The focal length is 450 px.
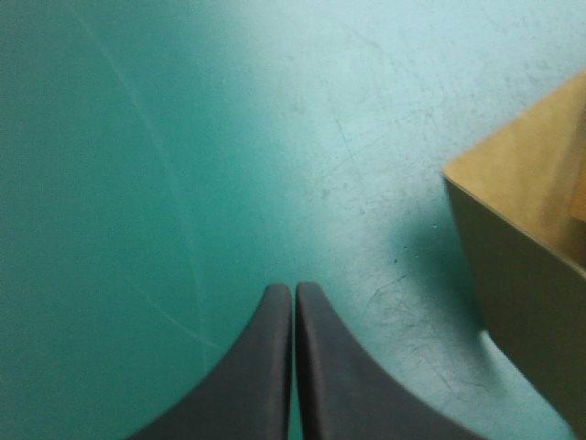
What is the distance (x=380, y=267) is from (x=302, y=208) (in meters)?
0.057

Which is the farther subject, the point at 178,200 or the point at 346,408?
the point at 178,200

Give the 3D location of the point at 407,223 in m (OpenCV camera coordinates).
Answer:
(0.071, 0.015, 0.269)

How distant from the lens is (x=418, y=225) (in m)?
0.269

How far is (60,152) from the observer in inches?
11.48

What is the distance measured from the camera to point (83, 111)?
296 mm

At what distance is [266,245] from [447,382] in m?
0.127

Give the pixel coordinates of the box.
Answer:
[522,248]

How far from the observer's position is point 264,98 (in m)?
0.288

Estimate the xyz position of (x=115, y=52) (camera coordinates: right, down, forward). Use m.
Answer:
(-0.114, -0.096, 0.302)

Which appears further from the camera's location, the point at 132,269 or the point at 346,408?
the point at 132,269

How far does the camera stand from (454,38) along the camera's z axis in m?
0.288

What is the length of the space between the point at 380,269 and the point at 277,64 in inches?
5.67

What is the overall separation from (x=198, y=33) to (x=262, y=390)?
27.3 cm

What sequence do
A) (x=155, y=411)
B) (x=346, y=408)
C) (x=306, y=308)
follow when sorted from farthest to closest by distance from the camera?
(x=155, y=411) > (x=306, y=308) > (x=346, y=408)

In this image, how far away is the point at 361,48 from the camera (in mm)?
290

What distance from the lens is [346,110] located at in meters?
0.283

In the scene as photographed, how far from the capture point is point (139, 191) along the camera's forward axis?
0.931 feet
